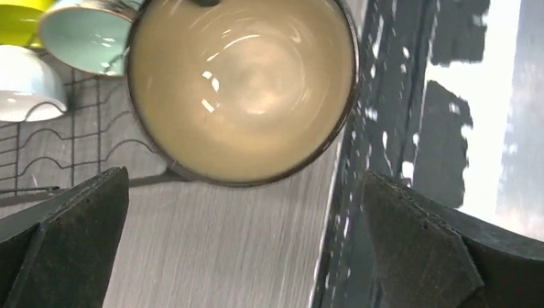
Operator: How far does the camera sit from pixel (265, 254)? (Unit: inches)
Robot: About 15.7 in.
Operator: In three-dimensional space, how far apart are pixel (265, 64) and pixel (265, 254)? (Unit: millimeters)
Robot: About 222 mm.
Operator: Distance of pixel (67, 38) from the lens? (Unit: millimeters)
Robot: About 420 mm.
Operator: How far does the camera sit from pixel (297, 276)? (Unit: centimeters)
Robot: About 38.7 cm.
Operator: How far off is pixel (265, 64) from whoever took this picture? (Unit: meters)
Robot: About 0.239 m.
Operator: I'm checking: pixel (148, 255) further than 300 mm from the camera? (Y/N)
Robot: Y.
